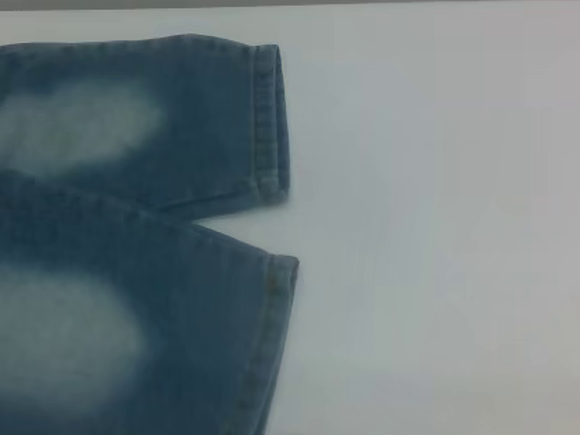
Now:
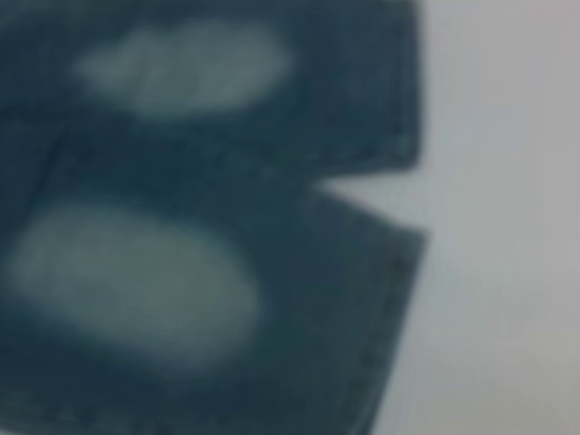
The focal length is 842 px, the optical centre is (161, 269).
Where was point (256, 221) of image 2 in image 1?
[136, 263]
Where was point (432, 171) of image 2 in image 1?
[300, 202]
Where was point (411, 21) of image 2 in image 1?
[274, 67]
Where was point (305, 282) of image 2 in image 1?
[188, 317]
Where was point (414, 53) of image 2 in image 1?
[276, 96]
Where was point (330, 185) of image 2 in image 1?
[207, 224]
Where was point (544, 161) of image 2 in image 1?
[402, 184]
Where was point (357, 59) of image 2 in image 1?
[224, 105]
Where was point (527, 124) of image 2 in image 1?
[385, 151]
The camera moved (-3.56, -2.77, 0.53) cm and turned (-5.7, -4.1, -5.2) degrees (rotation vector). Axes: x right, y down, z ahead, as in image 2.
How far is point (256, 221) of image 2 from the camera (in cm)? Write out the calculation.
In image 1: (136, 263)
Lens distortion: small
Without the rotation = (136, 263) rotated by (5.7, 4.1, 5.2) degrees = (201, 179)
Shift in x = 201 - 256 = -55 px
Pixels from centre = 201 - 161 = 40 px
Depth = (focal length × move right - pixels from centre × move ahead) / shift = (842 × (-3.56) - 40 × 0.53) / (-55) = (-2997.52 - 21.2) / (-55) = -3018.72 / (-55) = 54.9 cm
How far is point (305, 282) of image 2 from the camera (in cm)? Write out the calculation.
In image 1: (188, 317)
Lens distortion: small
Without the rotation = (188, 317) rotated by (5.7, 4.1, 5.2) degrees = (248, 238)
Shift in x = 248 - 305 = -57 px
Pixels from centre = 248 - 161 = 87 px
Depth = (focal length × move right - pixels from centre × move ahead) / shift = (842 × (-3.56) - 87 × 0.53) / (-57) = (-2997.52 - 46.11) / (-57) = -3043.63 / (-57) = 53.4 cm
